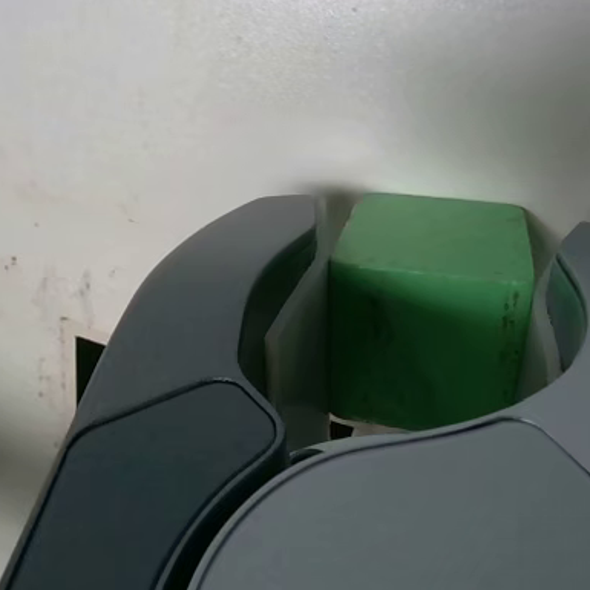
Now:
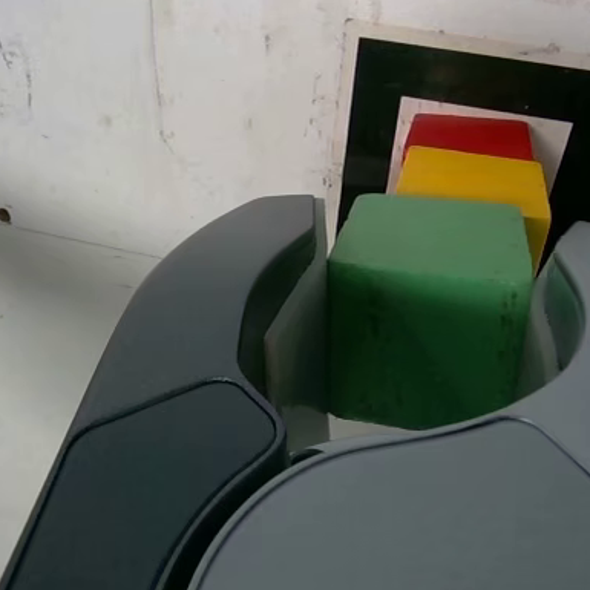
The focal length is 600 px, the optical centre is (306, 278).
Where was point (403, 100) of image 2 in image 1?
hidden
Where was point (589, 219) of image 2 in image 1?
hidden
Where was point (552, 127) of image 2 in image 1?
hidden
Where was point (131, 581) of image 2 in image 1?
on the gripper
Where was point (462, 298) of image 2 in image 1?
moved
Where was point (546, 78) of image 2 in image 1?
hidden
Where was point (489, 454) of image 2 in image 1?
on the gripper
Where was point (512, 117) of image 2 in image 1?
hidden
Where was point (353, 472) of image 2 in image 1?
on the gripper
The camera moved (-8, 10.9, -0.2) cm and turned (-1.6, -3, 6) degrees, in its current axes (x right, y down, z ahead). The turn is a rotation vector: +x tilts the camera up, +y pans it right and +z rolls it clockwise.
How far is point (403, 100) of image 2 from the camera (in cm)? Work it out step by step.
In image 1: hidden, so can't triangulate
Depth ≈ 21.7 cm
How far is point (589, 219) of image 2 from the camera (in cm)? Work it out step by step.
In image 1: hidden, so can't triangulate
Depth ≈ 22.2 cm
